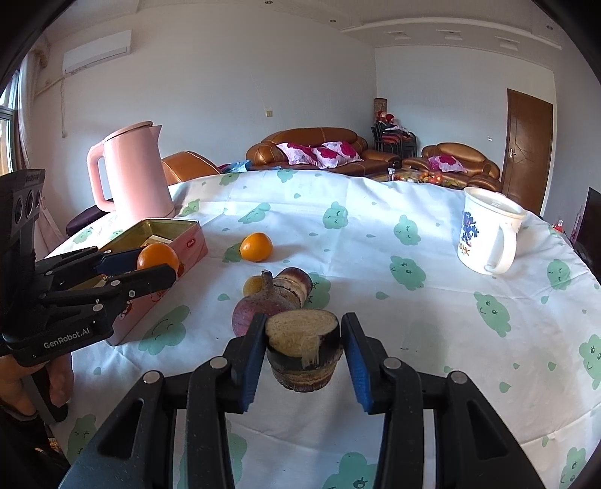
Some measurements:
<question>If the image were cropped to keep only x >= width / 2, would the pink kettle be cut out?</question>
<answer>yes</answer>
<question>A laser rangefinder at the camera fires one pulse that strikes both the pink kettle and the white mug. Does the reflection off the pink kettle come back earlier?</question>
<answer>no</answer>
<question>Tap the orange seen at (255, 248) on its side farthest from the white mug. Does it scoot right or left as the camera sees it?</question>
<answer>right</answer>
<question>If a push sent the white mug sliding toward the pink kettle, which direction would it head from the camera's viewpoint, right or left?</question>
<answer>left</answer>
<question>If a point cloud filter discards everything nearer than a cutoff distance, which of the pink kettle or the white mug could survive while the other is cut?</question>
<answer>the pink kettle</answer>
